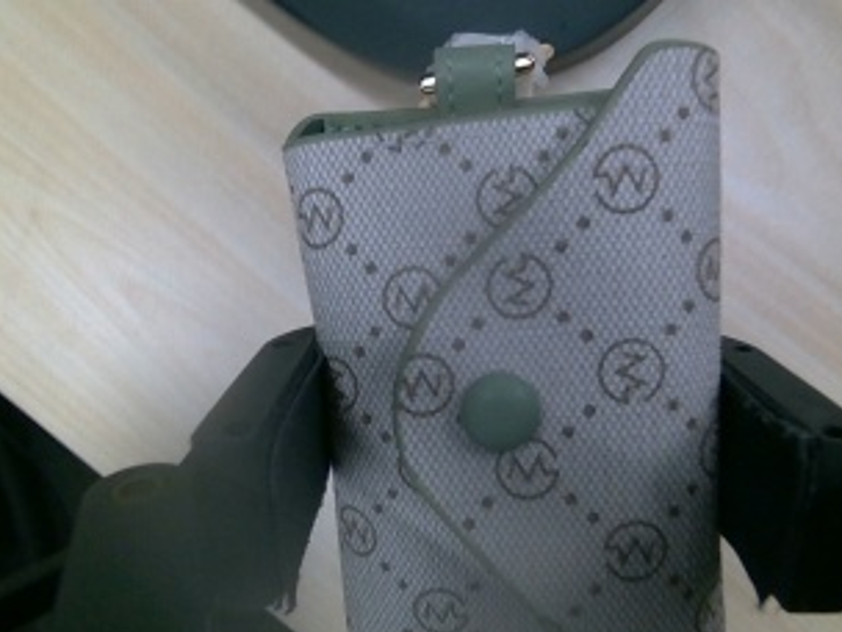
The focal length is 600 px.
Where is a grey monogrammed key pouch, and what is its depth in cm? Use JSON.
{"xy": [511, 228], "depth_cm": 6.8}
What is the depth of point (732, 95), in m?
0.18
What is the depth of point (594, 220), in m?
0.07
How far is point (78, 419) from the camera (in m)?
0.23
